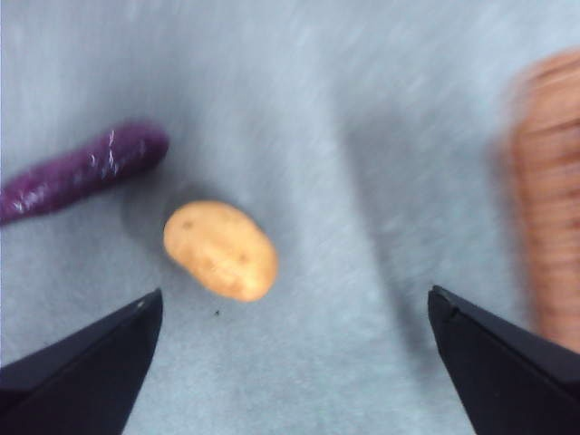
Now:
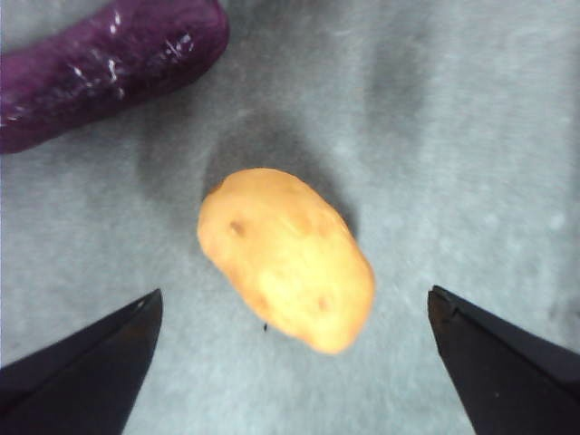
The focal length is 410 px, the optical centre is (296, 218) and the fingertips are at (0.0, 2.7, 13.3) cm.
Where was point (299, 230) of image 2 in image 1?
[224, 219]
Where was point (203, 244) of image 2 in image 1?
[168, 243]
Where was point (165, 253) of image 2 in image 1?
[144, 269]
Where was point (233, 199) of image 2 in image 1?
[183, 213]
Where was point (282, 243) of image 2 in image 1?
[215, 226]
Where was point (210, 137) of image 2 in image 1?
[165, 199]
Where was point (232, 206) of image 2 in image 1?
[183, 215]
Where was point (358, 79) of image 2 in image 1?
[245, 162]
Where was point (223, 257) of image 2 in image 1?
[182, 245]
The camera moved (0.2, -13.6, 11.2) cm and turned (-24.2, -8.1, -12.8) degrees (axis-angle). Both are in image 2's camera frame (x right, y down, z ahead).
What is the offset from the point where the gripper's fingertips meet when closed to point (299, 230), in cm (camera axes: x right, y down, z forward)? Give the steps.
In image 1: (224, 219)
Lens distortion: small
With the camera's turn undone = (224, 219) rotated by (24.2, 8.1, 12.8) degrees = (301, 26)
Parallax in y = 26 - 230 = -204 px
Pixels from centre = 26 - 218 = -192 px
Depth = (focal length · move down - pixels from centre · move ahead) / parallax = (410 · (-13.6) - (-192) · 11.2) / (-204) = (-5576 - (-2150.4)) / (-204) = -3425.6 / (-204) = 16.8 cm
Right of the camera = (x - centre x) · depth / focal length = (299 - 296) · 16.8 / 410 = 0.1 cm
Down from the camera = (y - centre y) · depth / focal length = (230 - 218) · 16.8 / 410 = 0.5 cm
Offset = (right, down, depth) - fingertips = (0.1, 0.5, 16.8) - (0.0, 2.7, 13.3) = (0.1, -2.2, 3.5) cm
Would closing now pinch that exact spot? no
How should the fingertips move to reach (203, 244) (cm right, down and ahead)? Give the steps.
In image 1: (168, 243)
Lens distortion: small
With the camera's turn undone = (168, 243) rotated by (24.2, 8.1, 12.8) degrees = (240, 42)
Parallax in y = 42 - 244 = -202 px
Pixels from centre = 42 - 218 = -176 px
Depth = (focal length · move down - pixels from centre · move ahead) / parallax = (410 · (-13.6) - (-176) · 11.2) / (-202) = (-5576 - (-1971.2)) / (-202) = -3604.8 / (-202) = 17.8 cm
Right of the camera = (x - centre x) · depth / focal length = (203 - 296) · 17.8 / 410 = -4.0 cm
Down from the camera = (y - centre y) · depth / focal length = (244 - 218) · 17.8 / 410 = 1.1 cm
Offset = (right, down, depth) - fingertips = (-4.0, 1.1, 17.8) - (0.0, 2.7, 13.3) = (-4.0, -1.6, 4.5) cm
Would closing now pinch that exact spot? no
